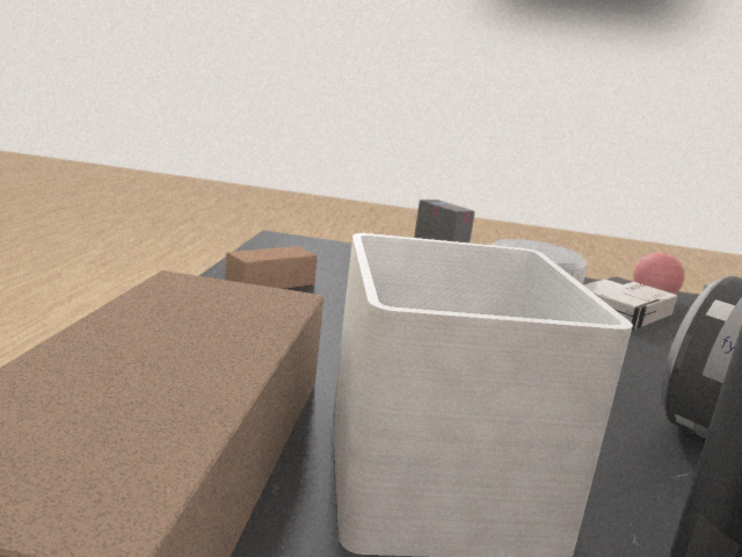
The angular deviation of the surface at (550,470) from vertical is 0°.
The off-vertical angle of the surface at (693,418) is 34°.
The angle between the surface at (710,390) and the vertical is 4°.
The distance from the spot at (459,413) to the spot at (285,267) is 0.29m.
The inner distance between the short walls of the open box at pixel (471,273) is 0.09m.
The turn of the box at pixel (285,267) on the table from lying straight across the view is 39°.
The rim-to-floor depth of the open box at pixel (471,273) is 0.09m.
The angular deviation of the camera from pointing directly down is 73°.
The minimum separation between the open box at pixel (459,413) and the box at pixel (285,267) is 0.17m.
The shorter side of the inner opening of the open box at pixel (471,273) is 0.08m.
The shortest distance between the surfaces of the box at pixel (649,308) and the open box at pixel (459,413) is 0.22m.
